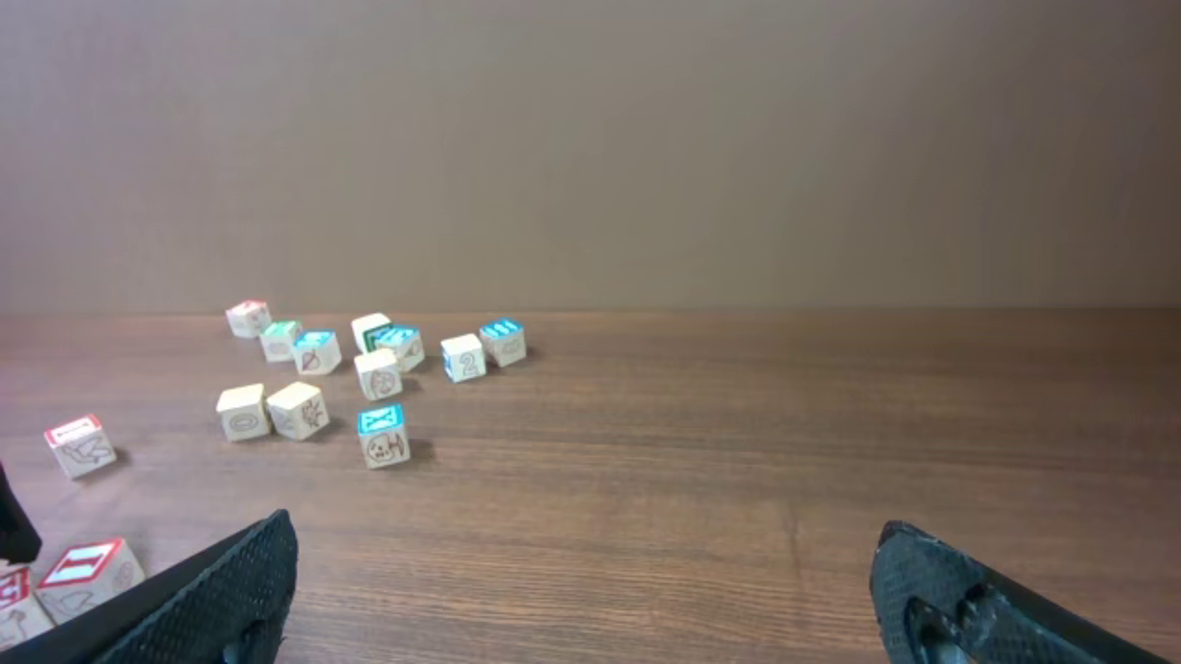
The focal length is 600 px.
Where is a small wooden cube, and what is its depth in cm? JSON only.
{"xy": [298, 406], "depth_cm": 44.7}
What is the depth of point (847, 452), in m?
0.403
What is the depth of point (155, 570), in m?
0.341
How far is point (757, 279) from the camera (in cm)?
61.7
